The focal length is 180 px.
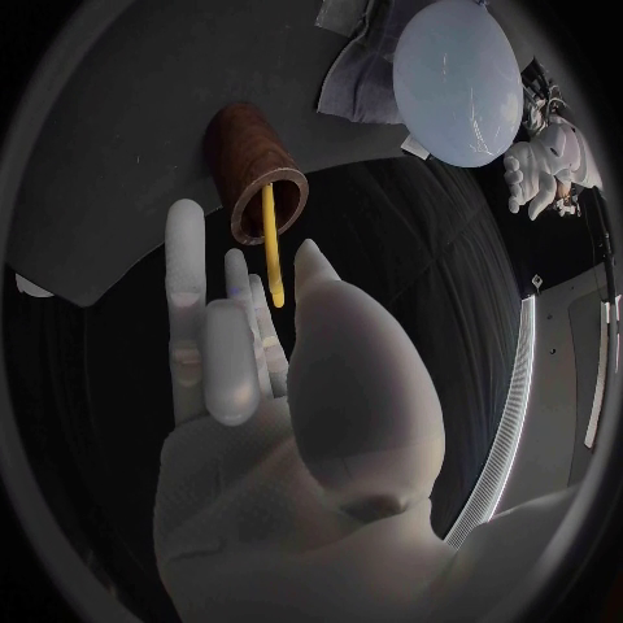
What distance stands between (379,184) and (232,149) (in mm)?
888

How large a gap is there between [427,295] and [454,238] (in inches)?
21.33

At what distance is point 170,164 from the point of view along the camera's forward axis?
142 millimetres

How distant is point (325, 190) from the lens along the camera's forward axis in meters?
0.686

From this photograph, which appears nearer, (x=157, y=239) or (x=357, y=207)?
(x=157, y=239)

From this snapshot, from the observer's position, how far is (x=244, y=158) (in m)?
0.123

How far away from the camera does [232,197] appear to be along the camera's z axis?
129 mm

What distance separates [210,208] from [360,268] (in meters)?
0.563

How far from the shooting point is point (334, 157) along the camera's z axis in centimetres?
29.4

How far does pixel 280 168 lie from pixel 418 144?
0.484 metres

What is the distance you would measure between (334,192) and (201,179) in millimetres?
633

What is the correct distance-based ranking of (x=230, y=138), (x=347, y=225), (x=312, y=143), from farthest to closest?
1. (x=347, y=225)
2. (x=312, y=143)
3. (x=230, y=138)

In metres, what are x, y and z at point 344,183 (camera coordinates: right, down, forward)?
(0.175, -0.475, 0.718)

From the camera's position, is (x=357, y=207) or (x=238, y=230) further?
(x=357, y=207)

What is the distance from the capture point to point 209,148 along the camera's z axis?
0.473 ft

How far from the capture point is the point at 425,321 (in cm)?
70.8

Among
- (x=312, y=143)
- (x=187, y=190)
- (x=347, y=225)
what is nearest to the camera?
(x=187, y=190)

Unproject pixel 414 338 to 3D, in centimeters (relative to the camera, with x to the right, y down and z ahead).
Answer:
(47.4, 9.4, 68.0)

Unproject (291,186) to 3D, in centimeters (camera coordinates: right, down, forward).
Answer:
(-1.6, -10.6, 16.7)

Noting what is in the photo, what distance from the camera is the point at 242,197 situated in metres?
0.125

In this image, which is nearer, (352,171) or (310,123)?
(310,123)

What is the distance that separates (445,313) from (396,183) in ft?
2.079

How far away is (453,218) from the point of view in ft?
3.026
